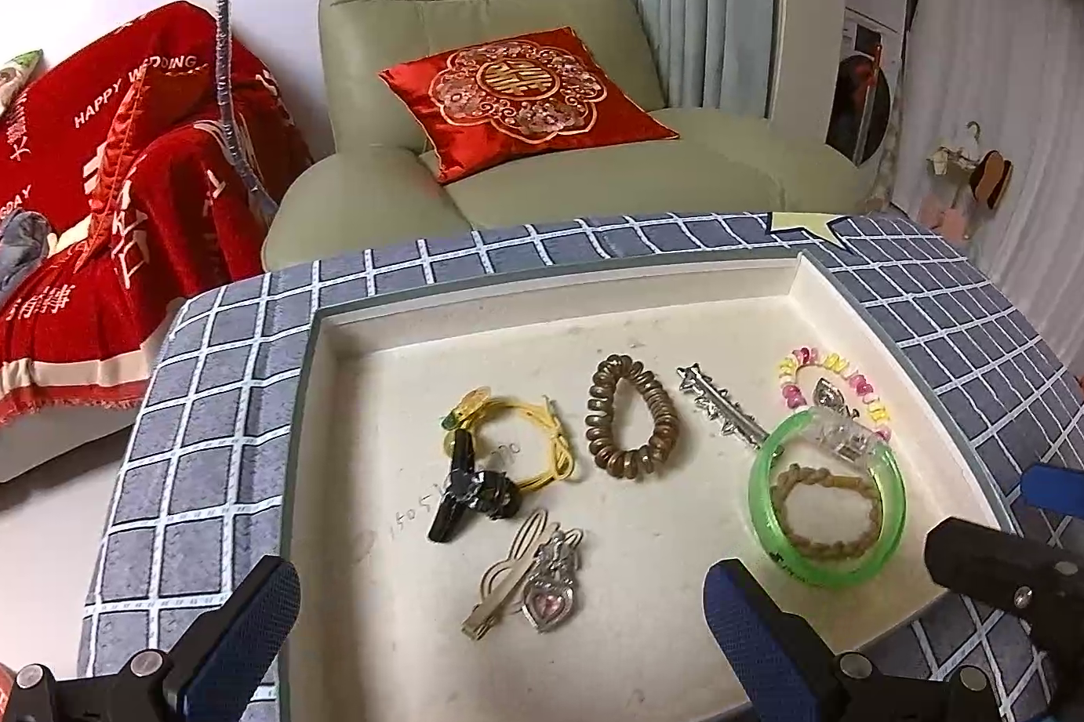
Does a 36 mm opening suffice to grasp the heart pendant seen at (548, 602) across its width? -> yes
